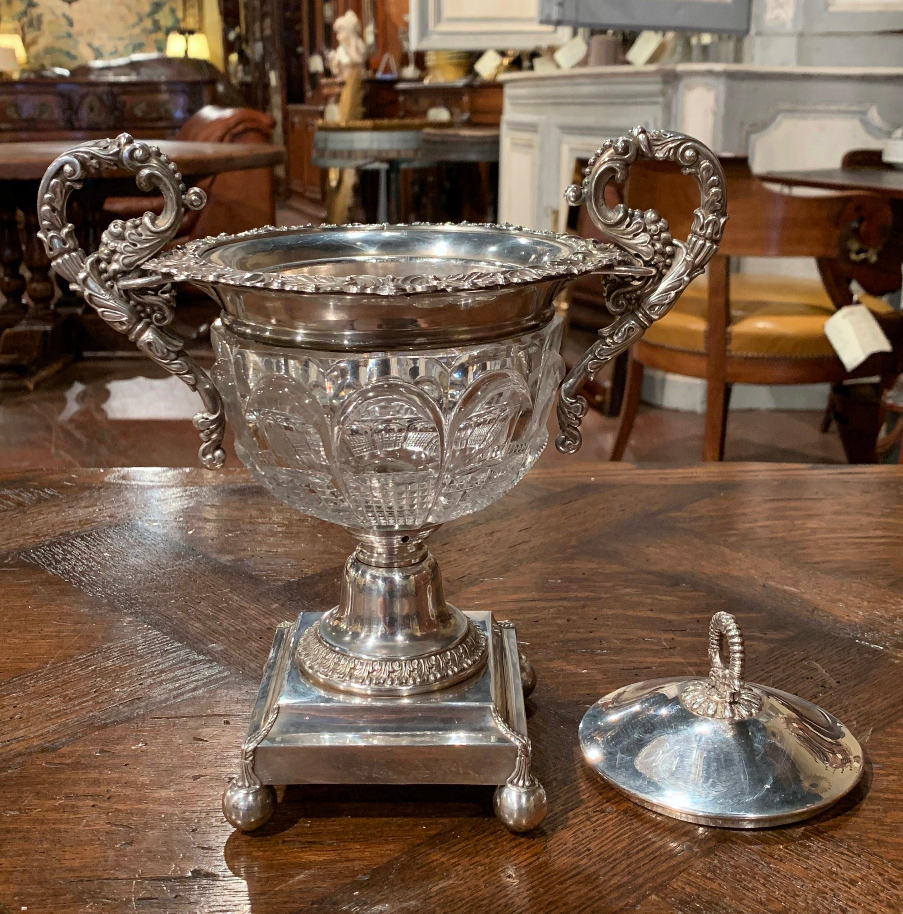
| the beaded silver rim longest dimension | 19.1 cm |
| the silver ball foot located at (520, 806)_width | 2.1 cm |
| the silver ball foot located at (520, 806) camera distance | 62.3 cm |
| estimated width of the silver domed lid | 11.7 cm |
